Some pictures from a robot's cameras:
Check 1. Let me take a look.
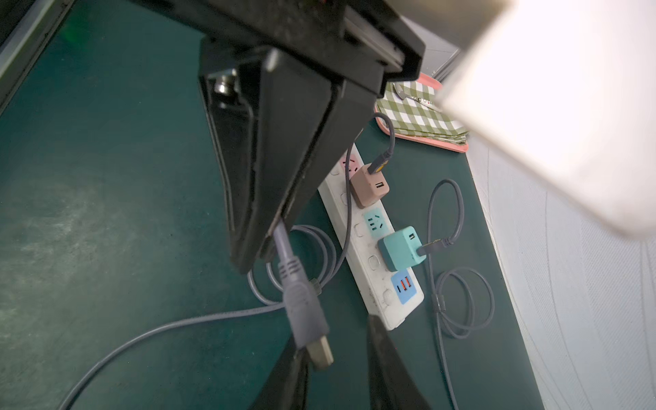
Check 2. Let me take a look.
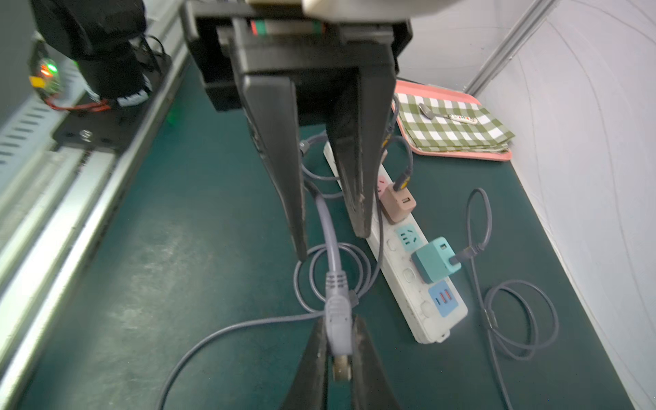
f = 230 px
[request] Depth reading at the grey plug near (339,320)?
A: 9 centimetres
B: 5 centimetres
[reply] A
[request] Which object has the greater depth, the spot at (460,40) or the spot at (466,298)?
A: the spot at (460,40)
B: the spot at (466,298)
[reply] A
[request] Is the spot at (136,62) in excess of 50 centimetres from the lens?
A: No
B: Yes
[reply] A
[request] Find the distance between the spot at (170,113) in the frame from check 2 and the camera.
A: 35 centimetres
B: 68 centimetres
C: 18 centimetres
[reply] A
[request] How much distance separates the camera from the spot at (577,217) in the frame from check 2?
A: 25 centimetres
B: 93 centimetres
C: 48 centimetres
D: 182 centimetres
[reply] C
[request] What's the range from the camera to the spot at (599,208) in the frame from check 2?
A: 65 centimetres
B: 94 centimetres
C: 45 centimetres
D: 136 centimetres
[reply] C
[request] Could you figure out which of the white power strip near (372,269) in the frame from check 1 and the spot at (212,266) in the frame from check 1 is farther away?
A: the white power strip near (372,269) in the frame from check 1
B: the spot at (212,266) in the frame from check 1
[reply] A
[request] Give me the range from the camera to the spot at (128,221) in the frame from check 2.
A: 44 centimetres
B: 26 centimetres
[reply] B
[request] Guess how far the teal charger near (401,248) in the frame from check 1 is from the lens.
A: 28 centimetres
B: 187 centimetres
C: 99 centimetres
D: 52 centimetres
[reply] A
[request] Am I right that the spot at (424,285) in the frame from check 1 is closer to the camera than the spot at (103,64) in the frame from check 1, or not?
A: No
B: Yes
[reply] A
